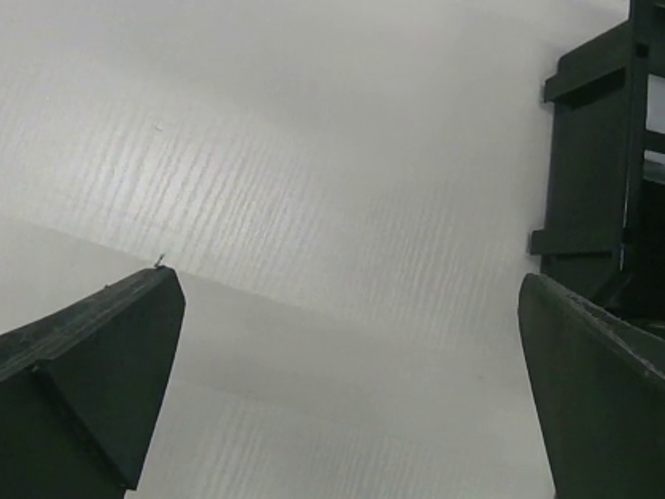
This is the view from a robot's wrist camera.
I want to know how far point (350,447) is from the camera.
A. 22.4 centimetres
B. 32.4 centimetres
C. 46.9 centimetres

B.

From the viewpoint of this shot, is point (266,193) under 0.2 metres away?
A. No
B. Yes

A.

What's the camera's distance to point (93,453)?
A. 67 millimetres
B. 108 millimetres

B.

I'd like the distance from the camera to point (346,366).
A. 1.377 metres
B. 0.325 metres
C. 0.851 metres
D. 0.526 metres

B.

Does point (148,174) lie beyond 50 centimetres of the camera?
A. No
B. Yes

A.

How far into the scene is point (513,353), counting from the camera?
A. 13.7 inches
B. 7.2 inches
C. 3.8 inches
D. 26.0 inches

A.

